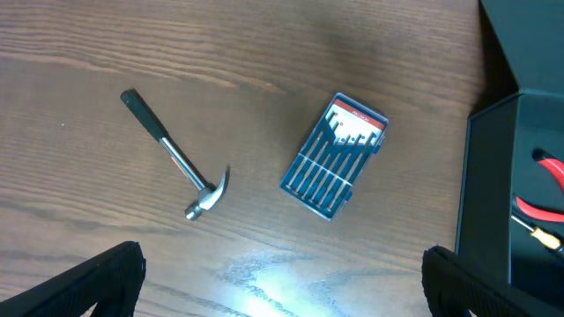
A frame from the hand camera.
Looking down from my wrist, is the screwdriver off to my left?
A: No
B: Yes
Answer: A
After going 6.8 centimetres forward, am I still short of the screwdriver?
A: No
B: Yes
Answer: B
